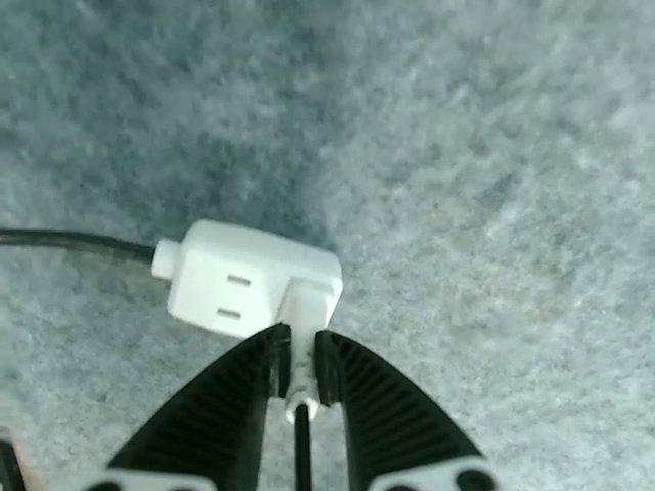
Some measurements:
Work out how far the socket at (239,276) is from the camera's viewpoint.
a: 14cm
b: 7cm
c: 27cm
a
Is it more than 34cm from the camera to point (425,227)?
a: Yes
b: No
b
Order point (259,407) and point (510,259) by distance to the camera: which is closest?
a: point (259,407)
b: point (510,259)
a
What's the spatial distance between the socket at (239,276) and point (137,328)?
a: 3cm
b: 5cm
b
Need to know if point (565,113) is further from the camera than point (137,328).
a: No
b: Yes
a
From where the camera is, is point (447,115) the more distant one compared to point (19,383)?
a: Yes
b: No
b
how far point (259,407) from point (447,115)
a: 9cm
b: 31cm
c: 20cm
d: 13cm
a
